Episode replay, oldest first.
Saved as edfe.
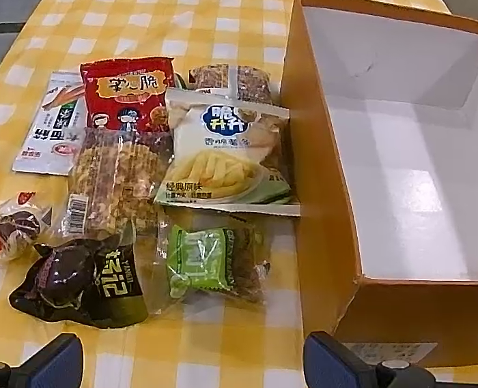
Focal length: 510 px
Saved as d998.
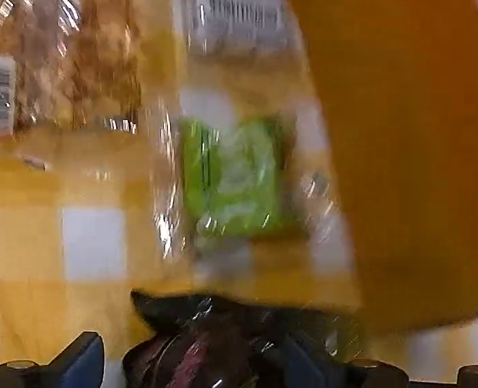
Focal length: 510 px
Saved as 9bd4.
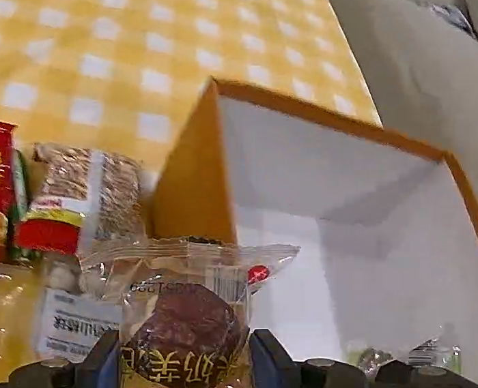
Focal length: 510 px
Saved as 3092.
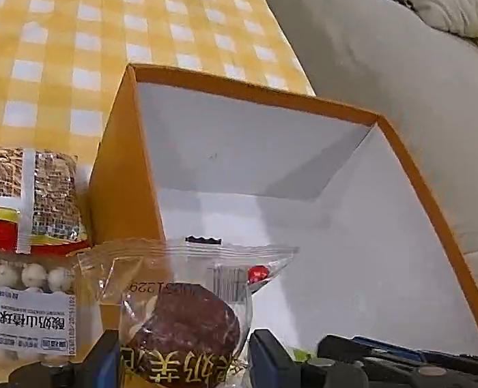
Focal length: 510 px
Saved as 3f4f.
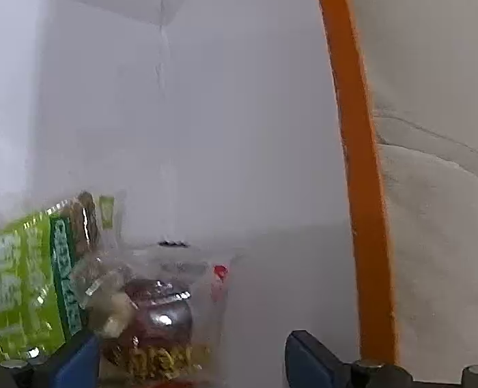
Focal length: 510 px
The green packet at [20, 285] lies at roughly 6.2 inches from the camera.
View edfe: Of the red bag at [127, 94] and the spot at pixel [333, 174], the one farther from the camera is the red bag at [127, 94].
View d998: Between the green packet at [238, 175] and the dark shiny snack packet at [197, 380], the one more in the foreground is the dark shiny snack packet.
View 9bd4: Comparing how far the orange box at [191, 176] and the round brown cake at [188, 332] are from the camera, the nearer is the round brown cake.
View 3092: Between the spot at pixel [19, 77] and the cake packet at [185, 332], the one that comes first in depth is the cake packet at [185, 332].
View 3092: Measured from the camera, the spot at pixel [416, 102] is 30.3 inches away.
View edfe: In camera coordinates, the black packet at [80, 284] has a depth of 12.5 inches.
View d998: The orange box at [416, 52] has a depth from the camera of 8.4 inches.
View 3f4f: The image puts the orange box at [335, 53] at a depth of 6.6 inches.
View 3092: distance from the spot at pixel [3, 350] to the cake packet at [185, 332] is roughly 6.9 inches
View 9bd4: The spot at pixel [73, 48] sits 17.1 inches from the camera.
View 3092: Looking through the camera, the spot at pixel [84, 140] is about 15.7 inches away.
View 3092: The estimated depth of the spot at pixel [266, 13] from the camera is 28.1 inches.
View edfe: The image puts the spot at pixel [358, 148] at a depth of 18.2 inches.
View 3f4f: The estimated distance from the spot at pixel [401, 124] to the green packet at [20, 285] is 15.6 inches.
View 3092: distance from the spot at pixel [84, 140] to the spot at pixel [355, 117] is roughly 8.5 inches
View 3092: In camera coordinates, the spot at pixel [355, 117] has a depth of 15.4 inches.
